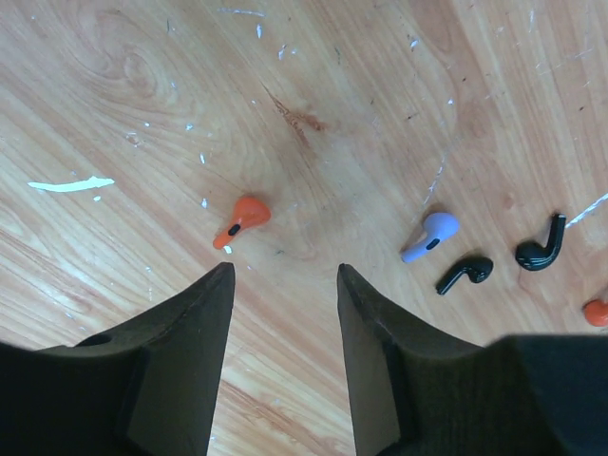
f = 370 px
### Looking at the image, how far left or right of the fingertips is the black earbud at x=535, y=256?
Best guess: 12.9 cm right.

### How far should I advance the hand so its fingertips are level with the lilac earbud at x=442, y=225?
Roughly 3.1 cm ahead of the tips.

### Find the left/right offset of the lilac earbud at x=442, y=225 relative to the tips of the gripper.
About 7.3 cm right, I think.

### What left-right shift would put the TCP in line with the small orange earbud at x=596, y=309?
Should be 18.7 cm right.

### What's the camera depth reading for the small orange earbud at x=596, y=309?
Its depth is about 22.4 cm.

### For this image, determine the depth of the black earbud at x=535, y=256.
I'd estimate 19.2 cm.

